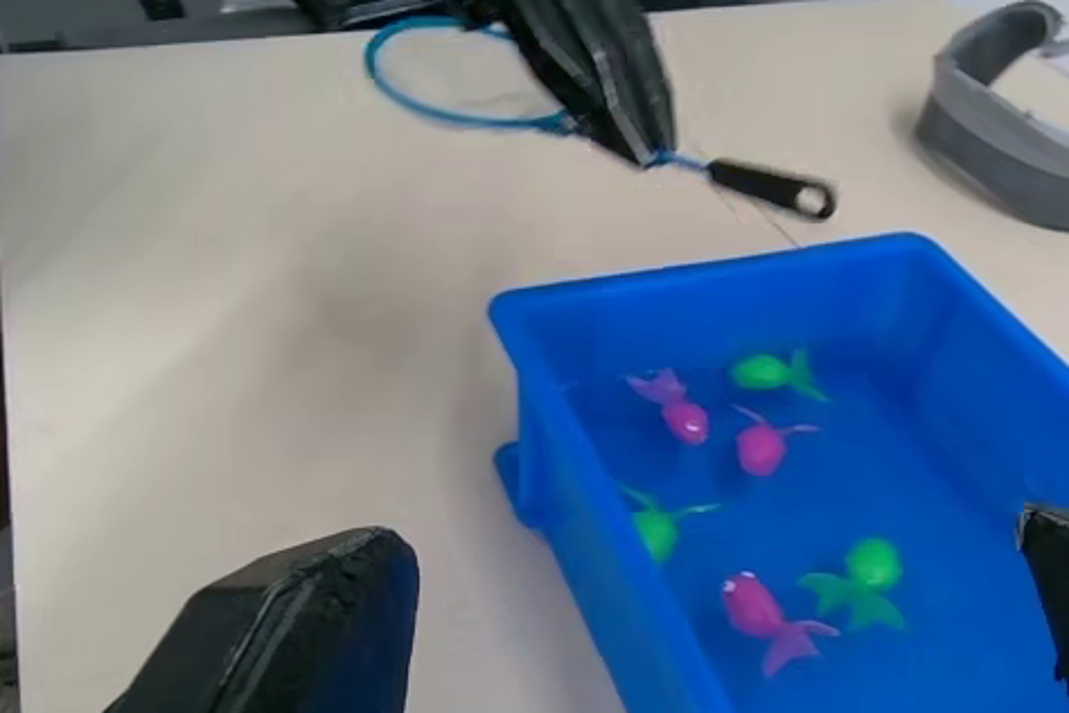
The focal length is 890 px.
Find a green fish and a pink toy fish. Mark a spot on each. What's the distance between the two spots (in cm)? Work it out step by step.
Green fish: at (876, 567), depth ≈ 31.5 cm
Pink toy fish: at (749, 605), depth ≈ 29.7 cm
Offset across the image ≈ 4.8 cm
Depth offset = 31.5 − 29.7 = 1.8 cm
Straight-line distance = √(offset across the image² + depth offset²) = √(4.8² + 1.8²) = 5.1 cm
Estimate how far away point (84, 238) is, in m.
0.431
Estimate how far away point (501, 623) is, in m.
0.304
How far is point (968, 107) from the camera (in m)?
0.565
